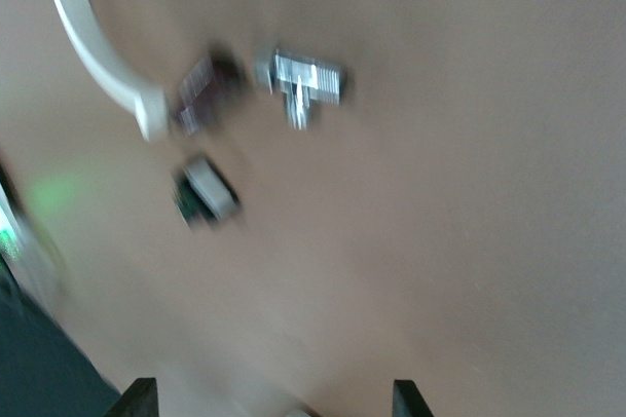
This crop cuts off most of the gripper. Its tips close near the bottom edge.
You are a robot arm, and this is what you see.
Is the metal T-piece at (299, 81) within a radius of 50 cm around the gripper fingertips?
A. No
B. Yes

B

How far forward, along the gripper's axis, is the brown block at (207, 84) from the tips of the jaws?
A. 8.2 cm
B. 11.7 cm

B

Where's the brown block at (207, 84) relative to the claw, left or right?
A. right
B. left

B

